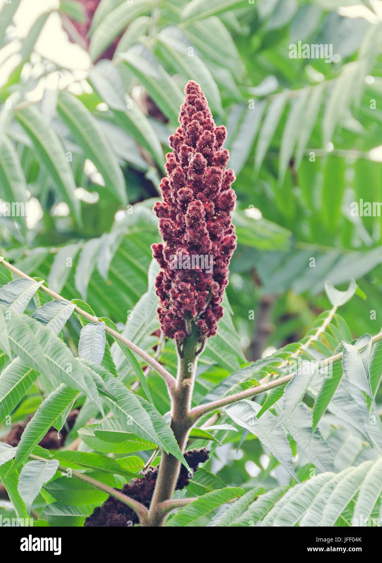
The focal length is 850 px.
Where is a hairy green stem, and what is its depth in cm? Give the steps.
Location: (178, 431)
Endpoints: (156, 525), (193, 323)
Size in the image = sqrt((193 - 156)^2 + (525 - 323)^2) = 205 px
Physical size: about 14.1 cm
Depth = focal length * physical size / size in the image = 850 * 14.1 / 205 = 58.5 cm
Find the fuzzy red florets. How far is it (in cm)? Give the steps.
Location: (194, 222)
Endpoints: (183, 339), (199, 87)
Size in the image = sqrt((199 - 183)^2 + (339 - 87)^2) = 253 px
Physical size: about 17.6 cm
Depth = focal length * physical size / size in the image = 850 * 17.6 / 253 = 59.1 cm
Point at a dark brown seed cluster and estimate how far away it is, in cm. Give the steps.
Location: (140, 493)
Endpoints: (84, 525), (207, 451)
Size in the image = sqrt((207 - 84)^2 + (525 - 451)^2) = 144 px
Physical size: about 10.3 cm
Depth = focal length * physical size / size in the image = 850 * 10.3 / 144 = 60.8 cm
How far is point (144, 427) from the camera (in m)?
0.53
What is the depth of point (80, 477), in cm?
59.3
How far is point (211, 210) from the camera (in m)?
0.59
